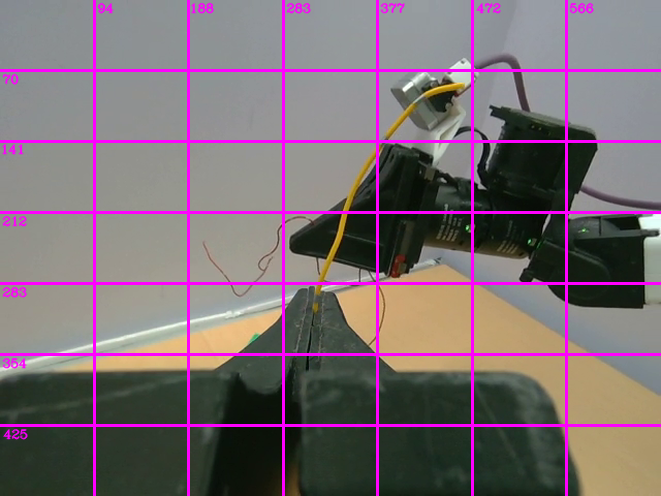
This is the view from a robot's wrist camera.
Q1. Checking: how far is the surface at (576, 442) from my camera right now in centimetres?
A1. Roughly 55.1 cm.

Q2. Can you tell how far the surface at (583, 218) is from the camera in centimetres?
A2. Roughly 34.2 cm.

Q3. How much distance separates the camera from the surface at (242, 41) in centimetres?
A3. Roughly 51.4 cm.

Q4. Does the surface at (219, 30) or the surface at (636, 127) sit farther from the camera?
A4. The surface at (636, 127).

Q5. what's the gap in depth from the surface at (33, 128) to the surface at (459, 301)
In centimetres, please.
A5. Roughly 40.5 cm.

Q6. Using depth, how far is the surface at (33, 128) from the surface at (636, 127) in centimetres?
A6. Roughly 84.5 cm.

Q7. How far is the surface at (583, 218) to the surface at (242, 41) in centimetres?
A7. Roughly 44.4 cm.

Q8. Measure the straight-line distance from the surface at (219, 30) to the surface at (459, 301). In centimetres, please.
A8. Roughly 65.0 cm.

